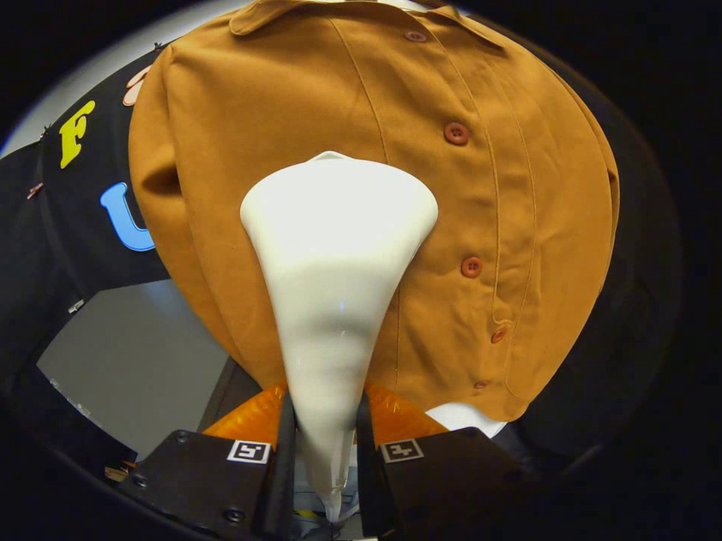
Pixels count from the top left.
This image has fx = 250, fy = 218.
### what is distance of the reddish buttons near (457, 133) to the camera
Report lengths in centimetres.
Roughly 12.5 cm

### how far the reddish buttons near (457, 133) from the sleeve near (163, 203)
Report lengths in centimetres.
Roughly 20.3 cm

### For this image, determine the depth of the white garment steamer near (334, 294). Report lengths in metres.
Roughly 0.112 m

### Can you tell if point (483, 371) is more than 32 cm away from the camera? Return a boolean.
False

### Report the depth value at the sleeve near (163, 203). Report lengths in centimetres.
Roughly 12.4 cm

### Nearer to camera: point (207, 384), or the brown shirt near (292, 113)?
The brown shirt near (292, 113)

